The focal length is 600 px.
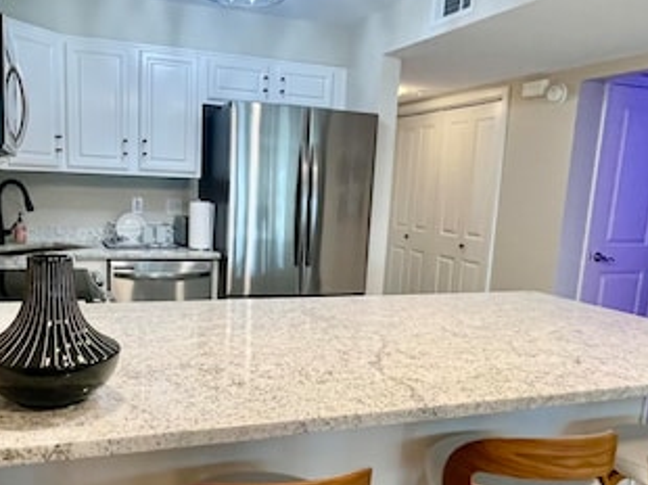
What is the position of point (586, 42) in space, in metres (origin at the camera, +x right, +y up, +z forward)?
(1.43, 1.08, 3.63)

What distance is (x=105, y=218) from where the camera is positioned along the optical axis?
4.16 metres

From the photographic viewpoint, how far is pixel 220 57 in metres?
4.14

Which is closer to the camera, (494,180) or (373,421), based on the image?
(373,421)

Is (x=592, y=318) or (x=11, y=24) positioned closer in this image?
(x=592, y=318)

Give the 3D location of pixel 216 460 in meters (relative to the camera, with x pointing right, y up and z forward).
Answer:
(-0.28, -0.56, 1.46)

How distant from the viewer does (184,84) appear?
13.3ft

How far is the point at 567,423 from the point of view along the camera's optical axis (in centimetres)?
196

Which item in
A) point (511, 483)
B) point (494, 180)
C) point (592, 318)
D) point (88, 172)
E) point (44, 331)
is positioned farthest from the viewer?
point (494, 180)

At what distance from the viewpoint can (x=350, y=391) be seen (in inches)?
49.3

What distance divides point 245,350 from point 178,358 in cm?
19

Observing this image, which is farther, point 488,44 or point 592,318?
point 488,44

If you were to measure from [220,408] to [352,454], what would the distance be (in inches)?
26.9

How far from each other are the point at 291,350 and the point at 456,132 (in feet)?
13.8

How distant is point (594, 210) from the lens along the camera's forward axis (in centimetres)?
434

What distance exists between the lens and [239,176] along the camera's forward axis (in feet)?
12.5

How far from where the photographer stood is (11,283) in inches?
122

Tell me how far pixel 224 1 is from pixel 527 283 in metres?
2.87

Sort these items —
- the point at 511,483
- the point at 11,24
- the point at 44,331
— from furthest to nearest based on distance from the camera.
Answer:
the point at 11,24 > the point at 511,483 > the point at 44,331

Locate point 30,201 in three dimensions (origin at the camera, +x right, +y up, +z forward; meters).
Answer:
(-1.96, 0.26, 3.88)

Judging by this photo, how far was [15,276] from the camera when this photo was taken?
3.11 m

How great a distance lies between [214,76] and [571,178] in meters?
2.49

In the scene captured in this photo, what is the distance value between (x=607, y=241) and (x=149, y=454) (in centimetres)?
385
